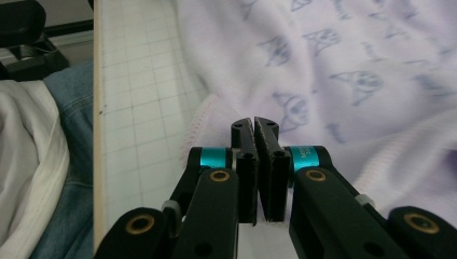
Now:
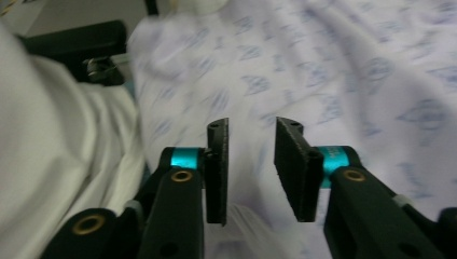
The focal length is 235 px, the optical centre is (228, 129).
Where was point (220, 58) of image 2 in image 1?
[143, 52]
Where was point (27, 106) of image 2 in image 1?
out of view
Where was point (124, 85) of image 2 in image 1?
[47, 79]
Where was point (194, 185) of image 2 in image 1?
on the gripper
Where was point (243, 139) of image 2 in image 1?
[159, 150]
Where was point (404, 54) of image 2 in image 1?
[335, 48]
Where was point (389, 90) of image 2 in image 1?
[317, 88]
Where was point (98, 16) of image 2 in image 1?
out of view
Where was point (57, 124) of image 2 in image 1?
out of view
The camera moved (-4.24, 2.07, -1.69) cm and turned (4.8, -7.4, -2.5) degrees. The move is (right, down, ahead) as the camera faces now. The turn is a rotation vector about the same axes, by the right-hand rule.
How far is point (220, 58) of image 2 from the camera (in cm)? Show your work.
Match in image 1: (143, 52)
Lens distortion: small
Without the rotation = (143, 52) rotated by (-4.8, 7.4, 2.5) degrees = (180, 73)
Disparity in x = 180 − 220 = -40 px
Pixels from centre = 180 − 228 = -48 px
Depth = (focal length × move right − pixels from centre × move ahead) / disparity = (235 × (-4.24) − (-48) × (-1.69)) / (-40) = (-996.4 − 81.12) / (-40) = -1077.52 / (-40) = 26.9 cm
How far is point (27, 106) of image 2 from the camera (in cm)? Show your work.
Match in image 1: out of view, so can't triangulate
Estimated depth ≈ 22.8 cm
